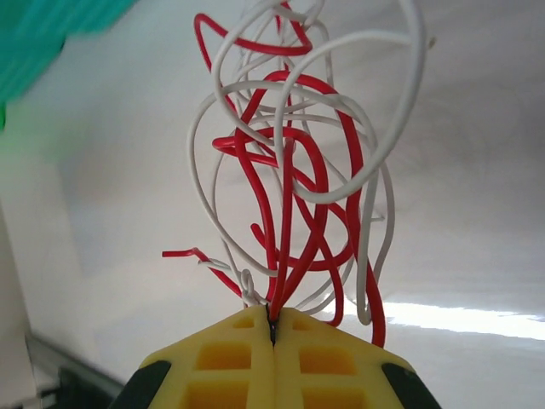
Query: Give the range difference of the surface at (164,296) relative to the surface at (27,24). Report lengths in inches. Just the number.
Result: 2.5
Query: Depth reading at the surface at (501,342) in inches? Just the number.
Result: 5.1
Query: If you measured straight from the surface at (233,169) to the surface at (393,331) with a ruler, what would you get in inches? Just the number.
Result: 5.0
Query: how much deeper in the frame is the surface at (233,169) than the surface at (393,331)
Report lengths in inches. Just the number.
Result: 2.0
